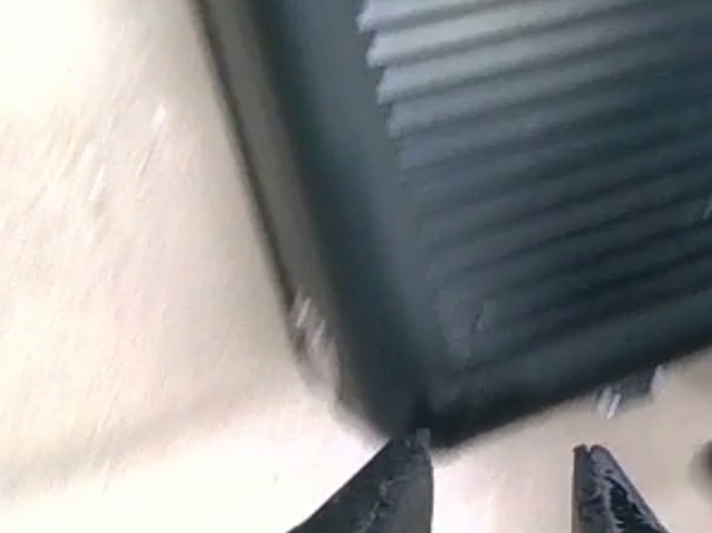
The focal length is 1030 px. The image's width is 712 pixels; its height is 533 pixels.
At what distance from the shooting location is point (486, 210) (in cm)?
15.3

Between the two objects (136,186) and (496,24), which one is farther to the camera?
(136,186)

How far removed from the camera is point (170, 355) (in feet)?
0.683

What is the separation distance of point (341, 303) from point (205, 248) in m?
0.062

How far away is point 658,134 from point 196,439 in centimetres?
10.9

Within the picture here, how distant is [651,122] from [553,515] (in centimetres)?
10.9

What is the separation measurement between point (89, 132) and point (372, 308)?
0.077 m

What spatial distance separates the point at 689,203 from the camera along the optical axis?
0.162 meters

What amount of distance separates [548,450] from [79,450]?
9.8 centimetres

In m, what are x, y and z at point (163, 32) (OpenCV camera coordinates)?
(-0.035, -0.044, 0.202)

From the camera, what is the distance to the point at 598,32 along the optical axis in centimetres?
15.6

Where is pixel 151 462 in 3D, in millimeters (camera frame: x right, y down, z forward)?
(-39, 38, 209)

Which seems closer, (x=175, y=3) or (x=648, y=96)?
(x=648, y=96)

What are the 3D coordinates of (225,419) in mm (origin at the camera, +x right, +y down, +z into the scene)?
(-25, 31, 212)

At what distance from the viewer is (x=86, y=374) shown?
0.205 meters

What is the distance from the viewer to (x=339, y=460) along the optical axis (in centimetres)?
21.8

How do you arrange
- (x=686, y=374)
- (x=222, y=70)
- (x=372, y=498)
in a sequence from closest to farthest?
(x=372, y=498), (x=222, y=70), (x=686, y=374)

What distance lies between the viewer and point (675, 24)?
0.159 m

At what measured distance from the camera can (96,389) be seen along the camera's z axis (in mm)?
206

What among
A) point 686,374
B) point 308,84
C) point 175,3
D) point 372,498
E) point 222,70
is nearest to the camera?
point 372,498

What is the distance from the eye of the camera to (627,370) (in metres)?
0.162

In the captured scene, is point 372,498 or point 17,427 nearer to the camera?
point 372,498

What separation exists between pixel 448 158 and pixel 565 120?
20 mm
